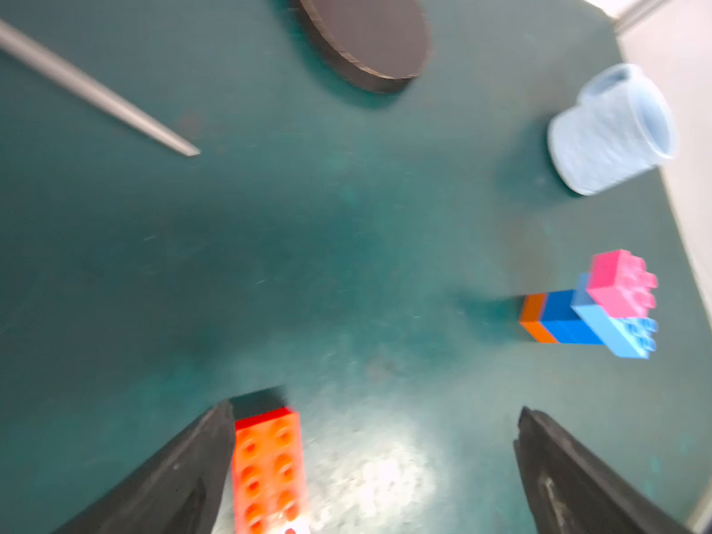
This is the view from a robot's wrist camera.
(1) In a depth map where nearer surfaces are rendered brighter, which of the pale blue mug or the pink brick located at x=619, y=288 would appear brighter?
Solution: the pink brick
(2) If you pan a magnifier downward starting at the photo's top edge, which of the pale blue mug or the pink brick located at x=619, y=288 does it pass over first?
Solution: the pale blue mug
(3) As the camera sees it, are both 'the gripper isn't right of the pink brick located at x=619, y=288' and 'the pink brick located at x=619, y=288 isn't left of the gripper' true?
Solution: yes
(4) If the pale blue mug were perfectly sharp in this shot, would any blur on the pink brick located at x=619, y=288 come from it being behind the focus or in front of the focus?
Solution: in front of the focus
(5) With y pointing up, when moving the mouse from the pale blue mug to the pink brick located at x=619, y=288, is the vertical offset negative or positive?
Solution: negative
